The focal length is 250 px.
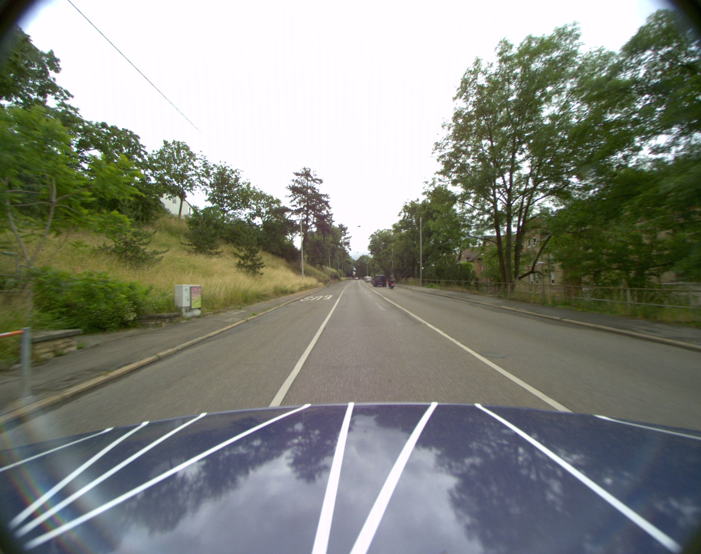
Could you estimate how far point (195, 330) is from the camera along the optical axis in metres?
8.17

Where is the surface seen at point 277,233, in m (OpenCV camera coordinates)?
(-14.12, -8.68, 46.48)

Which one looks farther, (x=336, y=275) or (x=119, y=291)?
(x=336, y=275)

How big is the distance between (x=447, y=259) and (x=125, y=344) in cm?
3280

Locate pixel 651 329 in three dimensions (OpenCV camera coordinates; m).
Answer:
(7.74, 1.28, 6.36)

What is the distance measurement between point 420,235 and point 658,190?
29843 mm

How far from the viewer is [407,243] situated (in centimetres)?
3919

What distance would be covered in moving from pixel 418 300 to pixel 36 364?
48.5 ft

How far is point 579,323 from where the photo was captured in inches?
296

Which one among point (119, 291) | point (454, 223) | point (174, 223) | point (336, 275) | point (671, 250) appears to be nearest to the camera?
point (119, 291)

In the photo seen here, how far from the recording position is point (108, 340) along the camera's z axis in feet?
22.9

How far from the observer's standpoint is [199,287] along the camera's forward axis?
11771 millimetres

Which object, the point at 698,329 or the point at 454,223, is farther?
the point at 454,223

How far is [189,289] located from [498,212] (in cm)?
1695

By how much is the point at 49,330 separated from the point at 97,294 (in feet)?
4.72

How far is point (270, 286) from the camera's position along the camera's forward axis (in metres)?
18.3

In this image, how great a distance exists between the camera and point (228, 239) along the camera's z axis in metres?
37.3

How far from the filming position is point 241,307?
1371 centimetres

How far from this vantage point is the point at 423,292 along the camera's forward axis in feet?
72.0

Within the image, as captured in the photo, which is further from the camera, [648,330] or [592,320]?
[592,320]

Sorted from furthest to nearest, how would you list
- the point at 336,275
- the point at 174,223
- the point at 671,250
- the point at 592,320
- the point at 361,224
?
1. the point at 336,275
2. the point at 174,223
3. the point at 361,224
4. the point at 671,250
5. the point at 592,320

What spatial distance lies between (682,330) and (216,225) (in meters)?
39.0

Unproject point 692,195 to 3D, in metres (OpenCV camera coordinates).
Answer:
(8.83, -2.18, 6.39)
